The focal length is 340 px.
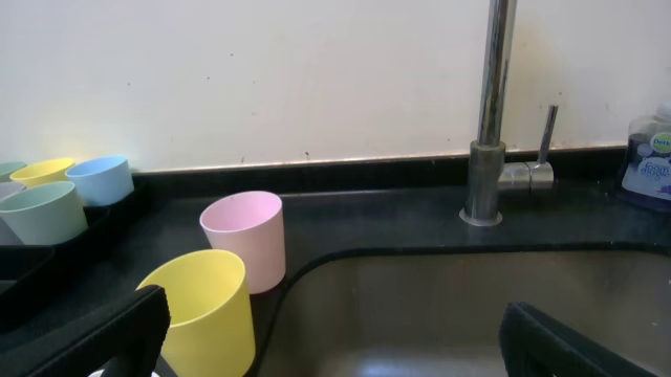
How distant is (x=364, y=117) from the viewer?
466mm

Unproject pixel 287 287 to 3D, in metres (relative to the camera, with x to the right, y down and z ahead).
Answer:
(-0.046, 0.094, 0.338)

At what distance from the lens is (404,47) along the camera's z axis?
424mm

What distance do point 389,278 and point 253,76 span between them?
31.1cm

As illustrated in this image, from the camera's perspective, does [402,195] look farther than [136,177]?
No

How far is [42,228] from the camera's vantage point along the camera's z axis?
38.2 centimetres

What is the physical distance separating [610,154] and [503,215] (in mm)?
185

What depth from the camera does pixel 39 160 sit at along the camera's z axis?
546mm

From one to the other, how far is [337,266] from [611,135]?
16.15 inches

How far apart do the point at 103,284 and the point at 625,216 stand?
589mm

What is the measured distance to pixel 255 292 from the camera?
0.332m

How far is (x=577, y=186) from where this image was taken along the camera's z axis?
0.453 metres

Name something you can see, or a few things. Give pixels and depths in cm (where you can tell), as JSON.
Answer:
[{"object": "tap", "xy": [488, 115], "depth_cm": 35.7}, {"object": "pink cup", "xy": [244, 236], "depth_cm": 29.2}, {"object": "yellow cup", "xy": [201, 308]}, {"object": "soap bottle", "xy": [648, 157], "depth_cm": 38.3}]

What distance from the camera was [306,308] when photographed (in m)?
0.313

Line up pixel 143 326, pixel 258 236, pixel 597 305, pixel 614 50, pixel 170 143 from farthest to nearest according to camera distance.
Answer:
1. pixel 170 143
2. pixel 614 50
3. pixel 597 305
4. pixel 258 236
5. pixel 143 326

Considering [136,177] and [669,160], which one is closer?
[669,160]

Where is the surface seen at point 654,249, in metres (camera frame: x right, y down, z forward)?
(0.320, 0.058, 0.341)

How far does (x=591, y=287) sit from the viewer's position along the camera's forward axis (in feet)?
1.135
